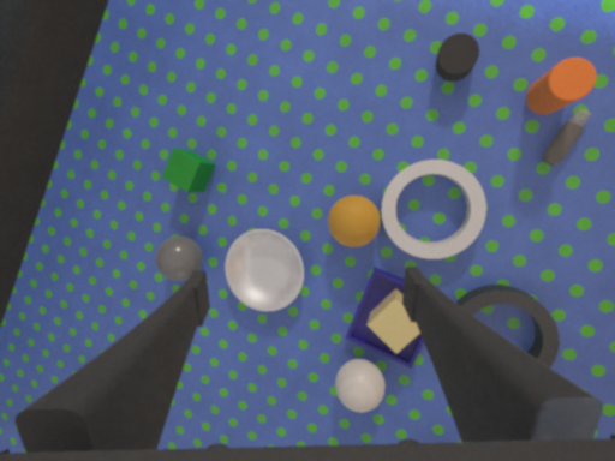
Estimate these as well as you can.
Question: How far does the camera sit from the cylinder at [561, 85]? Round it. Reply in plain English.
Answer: It's roughly 32 centimetres from the lens.

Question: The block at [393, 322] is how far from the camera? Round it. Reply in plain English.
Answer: I'd say 39 centimetres.

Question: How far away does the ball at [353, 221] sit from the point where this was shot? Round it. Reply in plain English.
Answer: I'd say 38 centimetres.

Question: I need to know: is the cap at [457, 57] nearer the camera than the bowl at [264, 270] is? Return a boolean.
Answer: True

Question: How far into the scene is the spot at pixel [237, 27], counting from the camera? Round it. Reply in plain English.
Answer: I'd estimate 45 centimetres.

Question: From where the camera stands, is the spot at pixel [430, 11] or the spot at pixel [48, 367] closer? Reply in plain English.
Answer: The spot at pixel [430, 11] is in front.

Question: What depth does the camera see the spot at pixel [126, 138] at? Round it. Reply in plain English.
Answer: The spot at pixel [126, 138] sits about 50 centimetres away.

